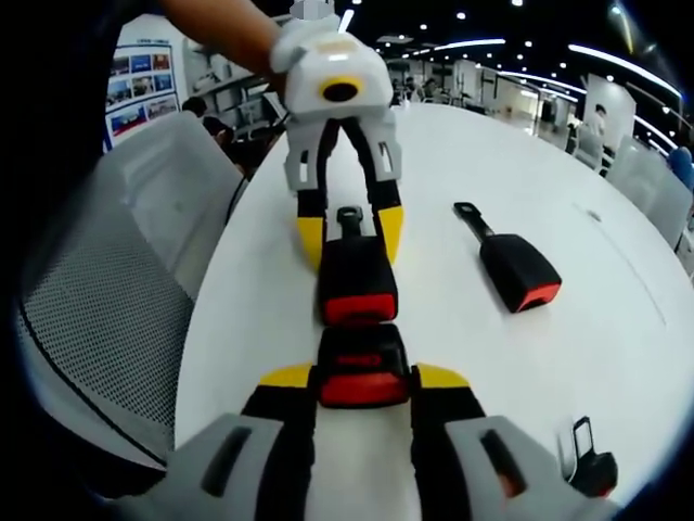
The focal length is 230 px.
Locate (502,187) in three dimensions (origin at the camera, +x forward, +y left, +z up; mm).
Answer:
(297, -235, 127)

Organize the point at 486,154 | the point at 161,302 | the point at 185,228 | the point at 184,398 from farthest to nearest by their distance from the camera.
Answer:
the point at 486,154
the point at 185,228
the point at 161,302
the point at 184,398

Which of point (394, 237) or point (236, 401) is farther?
point (394, 237)

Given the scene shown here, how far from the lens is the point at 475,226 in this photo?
218 mm

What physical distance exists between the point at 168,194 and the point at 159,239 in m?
0.068

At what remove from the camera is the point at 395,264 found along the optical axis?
0.194 metres

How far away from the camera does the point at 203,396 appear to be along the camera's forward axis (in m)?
0.117

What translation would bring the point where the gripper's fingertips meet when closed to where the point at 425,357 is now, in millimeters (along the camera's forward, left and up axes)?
(9, -41, 3)

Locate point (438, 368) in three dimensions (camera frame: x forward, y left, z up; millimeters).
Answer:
(99, -41, -50)

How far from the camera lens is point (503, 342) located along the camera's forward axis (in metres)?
0.132

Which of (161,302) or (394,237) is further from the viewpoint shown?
(161,302)

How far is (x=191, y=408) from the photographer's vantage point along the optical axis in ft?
0.357

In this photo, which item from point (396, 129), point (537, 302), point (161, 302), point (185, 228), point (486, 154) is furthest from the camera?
point (396, 129)

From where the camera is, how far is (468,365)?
126mm

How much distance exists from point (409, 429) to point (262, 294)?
0.491 ft

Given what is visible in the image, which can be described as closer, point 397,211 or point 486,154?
point 397,211

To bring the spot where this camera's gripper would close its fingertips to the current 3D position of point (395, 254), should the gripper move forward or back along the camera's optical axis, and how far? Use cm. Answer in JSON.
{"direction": "forward", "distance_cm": 6.0}

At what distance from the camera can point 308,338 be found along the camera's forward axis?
0.151 metres

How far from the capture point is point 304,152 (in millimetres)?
164

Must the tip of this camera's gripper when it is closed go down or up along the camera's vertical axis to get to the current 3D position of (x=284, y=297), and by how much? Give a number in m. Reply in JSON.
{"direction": "up", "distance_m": 0.036}

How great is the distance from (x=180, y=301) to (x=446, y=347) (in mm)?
351

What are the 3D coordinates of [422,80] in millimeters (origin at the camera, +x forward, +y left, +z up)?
(4119, -1647, 4592)

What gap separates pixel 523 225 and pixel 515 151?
44.3 centimetres

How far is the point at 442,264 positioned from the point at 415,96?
6.012m

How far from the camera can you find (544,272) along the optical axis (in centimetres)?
13.4

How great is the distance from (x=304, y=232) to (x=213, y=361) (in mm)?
125

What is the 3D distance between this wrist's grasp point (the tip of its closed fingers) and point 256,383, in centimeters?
7.2
